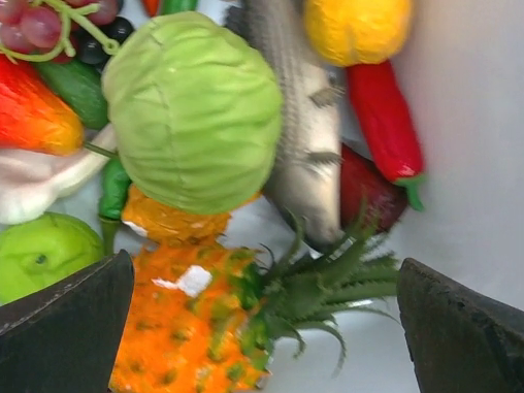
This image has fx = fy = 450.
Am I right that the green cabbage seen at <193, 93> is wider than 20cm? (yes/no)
no
